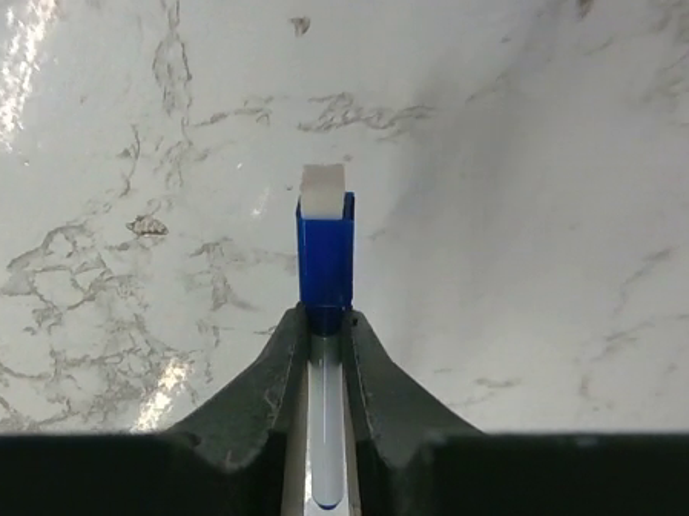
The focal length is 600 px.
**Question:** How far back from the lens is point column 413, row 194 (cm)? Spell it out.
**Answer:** Nineteen centimetres

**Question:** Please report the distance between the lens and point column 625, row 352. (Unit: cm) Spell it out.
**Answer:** Twenty-two centimetres

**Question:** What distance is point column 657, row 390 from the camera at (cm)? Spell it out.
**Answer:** Twenty-three centimetres

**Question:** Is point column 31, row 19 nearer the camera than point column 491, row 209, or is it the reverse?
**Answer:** Point column 31, row 19

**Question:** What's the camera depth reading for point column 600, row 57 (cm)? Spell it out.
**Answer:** Seventeen centimetres

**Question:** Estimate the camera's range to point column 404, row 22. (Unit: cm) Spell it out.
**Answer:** Seventeen centimetres

